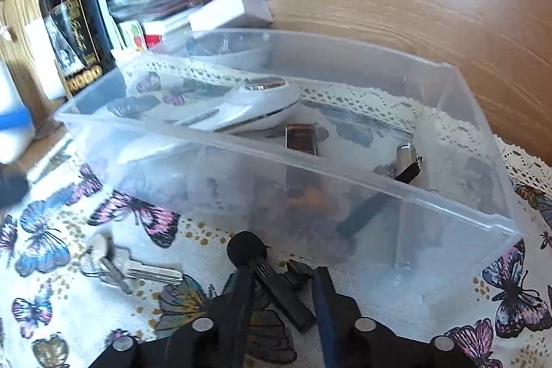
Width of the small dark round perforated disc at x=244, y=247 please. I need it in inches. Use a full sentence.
A gripper closing on the small dark round perforated disc at x=244, y=247 needs an opening of about 0.8 in.
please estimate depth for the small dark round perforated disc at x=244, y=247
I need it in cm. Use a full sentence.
The camera sees the small dark round perforated disc at x=244, y=247 at a depth of 13.8 cm.
